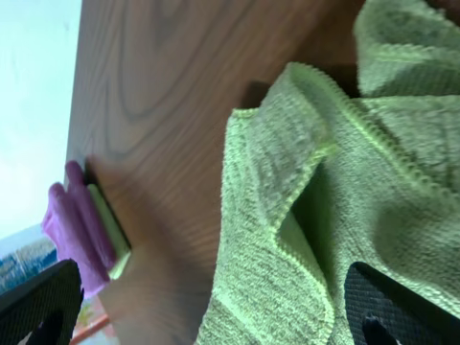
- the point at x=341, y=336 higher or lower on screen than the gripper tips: Lower
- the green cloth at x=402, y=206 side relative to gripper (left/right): Right
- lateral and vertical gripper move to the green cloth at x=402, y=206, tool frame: Right: 0.060 meters, up: 0.021 meters
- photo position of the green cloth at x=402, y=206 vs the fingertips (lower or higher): Higher
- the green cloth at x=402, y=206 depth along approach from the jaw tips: 0.012 meters
